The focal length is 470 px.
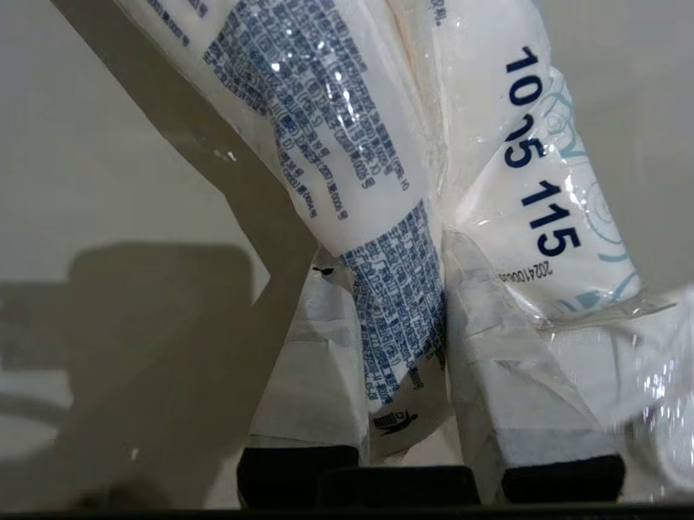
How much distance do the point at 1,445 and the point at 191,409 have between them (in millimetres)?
113

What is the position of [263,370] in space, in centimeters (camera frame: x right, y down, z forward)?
(-6.0, 7.9, 33.7)

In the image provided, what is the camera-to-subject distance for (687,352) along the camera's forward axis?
15.00 inches

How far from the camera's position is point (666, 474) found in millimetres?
393

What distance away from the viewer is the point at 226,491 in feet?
1.127

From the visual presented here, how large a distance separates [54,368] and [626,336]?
41.2 centimetres

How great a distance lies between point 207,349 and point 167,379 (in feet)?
0.114

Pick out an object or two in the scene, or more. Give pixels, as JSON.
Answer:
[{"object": "tissue pack", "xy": [396, 180]}]

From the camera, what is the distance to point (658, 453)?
387 millimetres

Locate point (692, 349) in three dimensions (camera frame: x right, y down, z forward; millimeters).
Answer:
(286, 75, 381)

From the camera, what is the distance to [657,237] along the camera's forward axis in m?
0.383

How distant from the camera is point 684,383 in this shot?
1.264 feet

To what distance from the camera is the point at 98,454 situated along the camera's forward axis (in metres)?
0.317

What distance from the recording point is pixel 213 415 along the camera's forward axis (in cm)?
33.8

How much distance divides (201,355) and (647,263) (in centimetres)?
36.4
